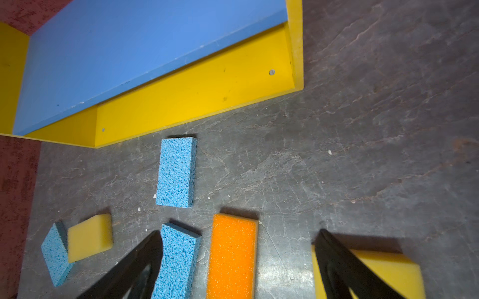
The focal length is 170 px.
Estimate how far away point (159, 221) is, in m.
0.326
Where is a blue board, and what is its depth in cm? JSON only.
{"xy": [108, 45], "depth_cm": 22.8}
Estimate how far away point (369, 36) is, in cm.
23.9
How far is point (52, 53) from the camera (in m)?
0.293
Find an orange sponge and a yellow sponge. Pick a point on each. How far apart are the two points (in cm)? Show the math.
Orange sponge: pixel (232, 271), depth ≈ 23.9 cm
Yellow sponge: pixel (90, 236), depth ≈ 35.5 cm
Offset in the image plane ≈ 30.1 cm
Depth offset = 35.5 − 23.9 = 11.6 cm
Distance = √(offset in the image plane² + depth offset²) = √(30.1² + 11.6²) = 32.3 cm
